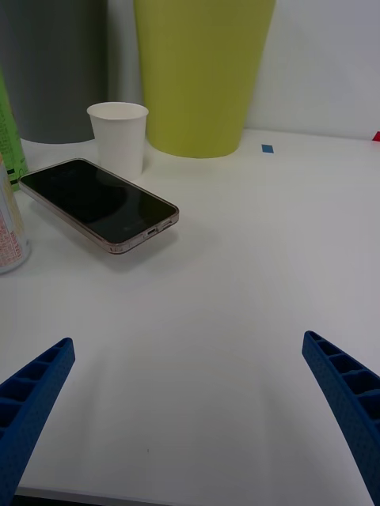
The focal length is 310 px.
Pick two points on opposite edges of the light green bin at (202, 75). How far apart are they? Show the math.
Actual span ≈ 16.7 cm
Edge pixels: (141, 79), (256, 79)
Span in pixels = 256 − 141 = 115 px
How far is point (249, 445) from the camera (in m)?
0.172
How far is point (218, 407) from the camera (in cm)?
18.7
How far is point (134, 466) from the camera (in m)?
0.161
